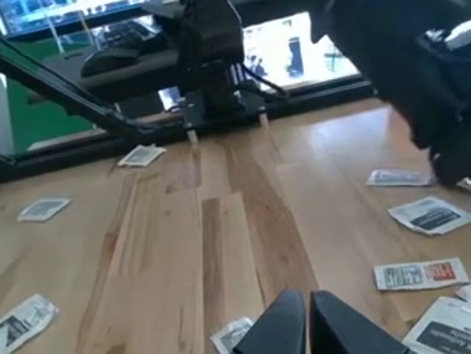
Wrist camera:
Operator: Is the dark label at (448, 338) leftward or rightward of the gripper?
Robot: right
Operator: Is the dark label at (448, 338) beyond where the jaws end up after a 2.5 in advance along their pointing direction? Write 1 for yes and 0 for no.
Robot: 1
